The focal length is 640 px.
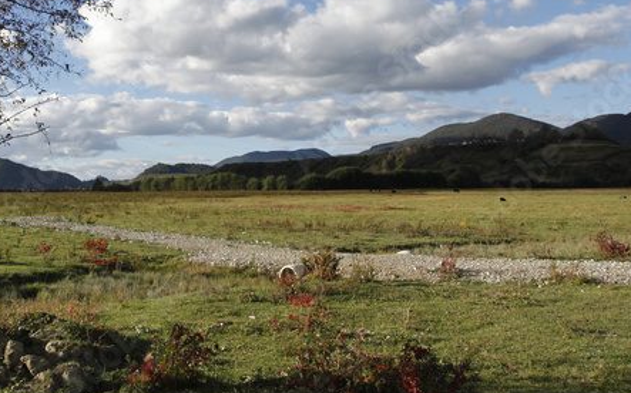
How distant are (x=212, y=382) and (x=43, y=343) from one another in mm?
2786

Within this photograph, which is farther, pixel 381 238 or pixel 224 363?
pixel 381 238

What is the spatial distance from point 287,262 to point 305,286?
29.6 ft

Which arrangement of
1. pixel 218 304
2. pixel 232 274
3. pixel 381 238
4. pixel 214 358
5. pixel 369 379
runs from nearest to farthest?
pixel 369 379, pixel 214 358, pixel 218 304, pixel 232 274, pixel 381 238

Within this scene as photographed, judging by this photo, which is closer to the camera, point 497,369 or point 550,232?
point 497,369

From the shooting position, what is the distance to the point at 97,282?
20.6 metres

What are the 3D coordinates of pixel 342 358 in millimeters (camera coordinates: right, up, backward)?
(309, -2292, -9947)

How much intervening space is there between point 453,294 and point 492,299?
1156 mm

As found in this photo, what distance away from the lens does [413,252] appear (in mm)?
30140

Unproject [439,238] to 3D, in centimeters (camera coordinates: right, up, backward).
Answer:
(636, -203, -3659)

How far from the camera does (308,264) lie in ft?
65.8

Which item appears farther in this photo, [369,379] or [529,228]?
[529,228]

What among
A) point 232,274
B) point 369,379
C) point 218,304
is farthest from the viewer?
point 232,274

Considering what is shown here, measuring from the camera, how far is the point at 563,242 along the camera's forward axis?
32329mm

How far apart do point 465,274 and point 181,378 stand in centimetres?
1427

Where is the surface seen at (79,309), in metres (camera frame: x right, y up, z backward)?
(-5.22, -2.47, -13.88)

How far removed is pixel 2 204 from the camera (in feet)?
209

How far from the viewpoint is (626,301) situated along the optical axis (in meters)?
15.8

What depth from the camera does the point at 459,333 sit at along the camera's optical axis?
41.7 ft

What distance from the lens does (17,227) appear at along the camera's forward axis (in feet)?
129

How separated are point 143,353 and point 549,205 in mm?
60419

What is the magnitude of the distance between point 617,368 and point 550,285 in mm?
8455

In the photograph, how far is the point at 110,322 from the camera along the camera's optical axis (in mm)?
13400
